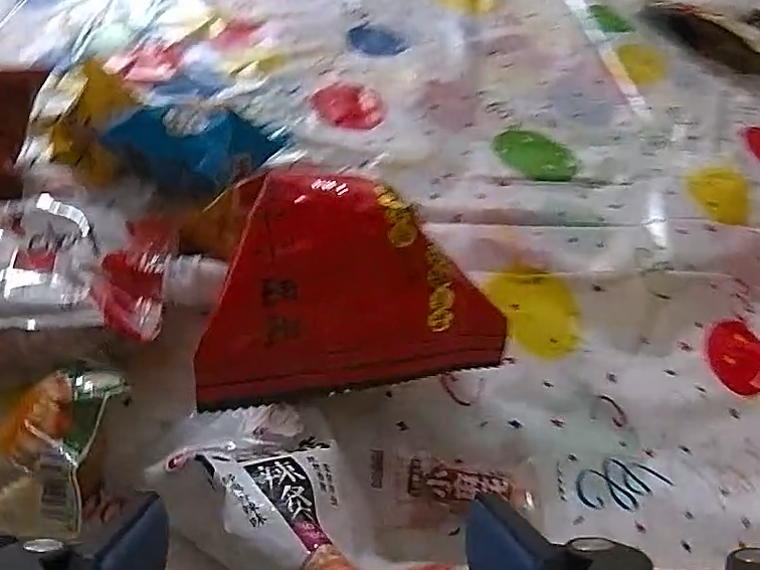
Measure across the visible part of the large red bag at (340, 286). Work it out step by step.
Physical size ~ 7.5 cm
Edges: (323, 172), (356, 391)
Size in pixels = sqrt((356 - 323)**2 + (391 - 172)**2) = 221 px
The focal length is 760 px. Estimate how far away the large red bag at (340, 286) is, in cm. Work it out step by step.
Depth = focal length * physical size / size in pixels = 760 * 7.5 / 221 = 25.8 cm
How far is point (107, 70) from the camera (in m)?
0.33
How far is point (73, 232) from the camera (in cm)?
27.3
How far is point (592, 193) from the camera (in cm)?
35.1
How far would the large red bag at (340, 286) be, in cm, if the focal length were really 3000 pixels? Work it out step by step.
Depth = focal length * physical size / size in pixels = 3000 * 7.5 / 221 = 101.8 cm
